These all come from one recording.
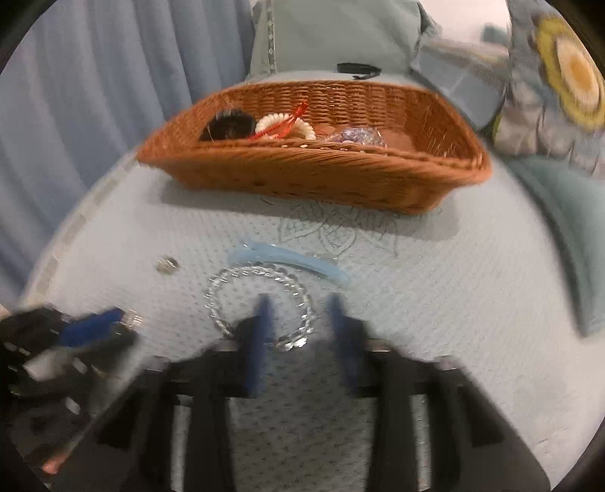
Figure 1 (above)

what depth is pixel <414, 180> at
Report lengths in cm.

Depth: 11.4 centimeters.

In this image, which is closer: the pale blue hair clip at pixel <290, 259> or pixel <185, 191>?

The pale blue hair clip at pixel <290, 259>, it seems.

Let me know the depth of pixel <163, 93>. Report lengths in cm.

Its depth is about 53.7 centimeters.

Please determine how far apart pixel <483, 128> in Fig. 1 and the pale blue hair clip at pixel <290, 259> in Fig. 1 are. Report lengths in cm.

The distance is about 42.5 centimeters.

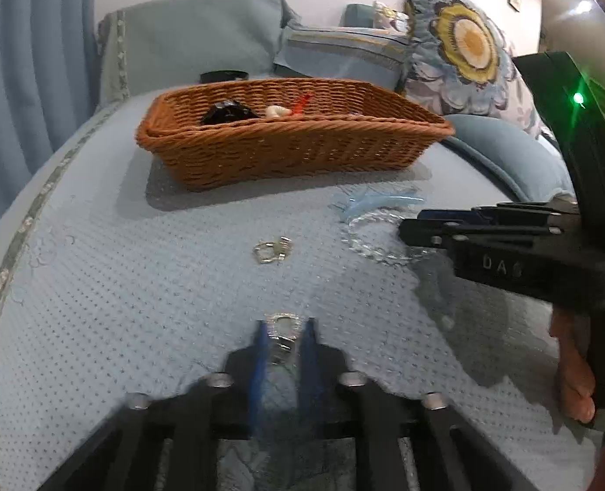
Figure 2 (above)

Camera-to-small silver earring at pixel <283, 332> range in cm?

12.4 centimeters, roughly.

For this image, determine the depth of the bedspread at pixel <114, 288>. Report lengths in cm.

That's 13.1 centimeters.

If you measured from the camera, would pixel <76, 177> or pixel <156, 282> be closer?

The nearer one is pixel <156, 282>.

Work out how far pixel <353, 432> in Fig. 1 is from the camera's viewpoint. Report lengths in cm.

Around 8.1 centimeters.

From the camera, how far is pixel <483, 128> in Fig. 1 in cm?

It's about 28.4 centimeters away.

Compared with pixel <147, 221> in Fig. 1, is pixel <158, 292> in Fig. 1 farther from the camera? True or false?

false

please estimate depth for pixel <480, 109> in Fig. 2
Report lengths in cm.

Depth: 40.6 centimeters.

